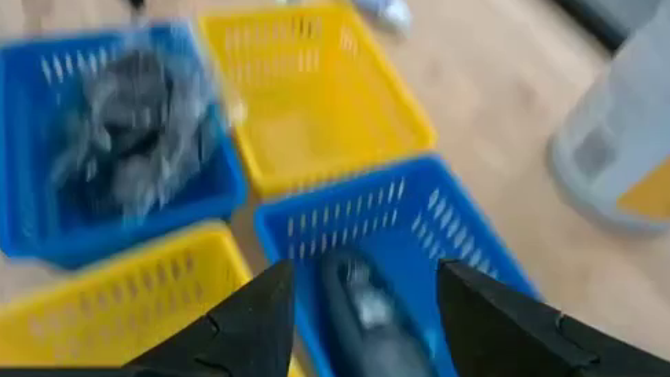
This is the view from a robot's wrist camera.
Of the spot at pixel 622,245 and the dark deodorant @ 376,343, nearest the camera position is the dark deodorant @ 376,343.
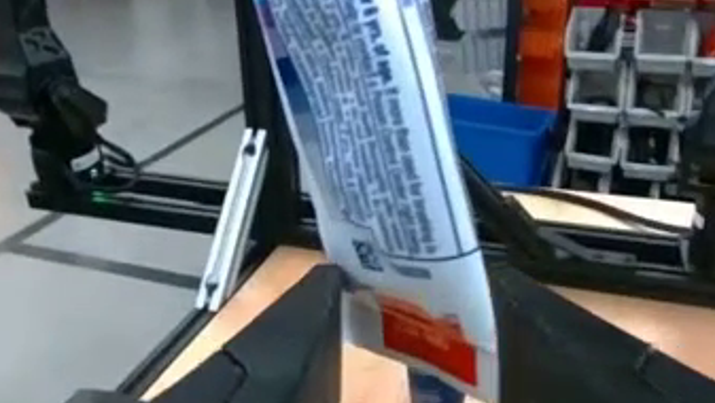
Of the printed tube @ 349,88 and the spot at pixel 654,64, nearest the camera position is the printed tube @ 349,88.
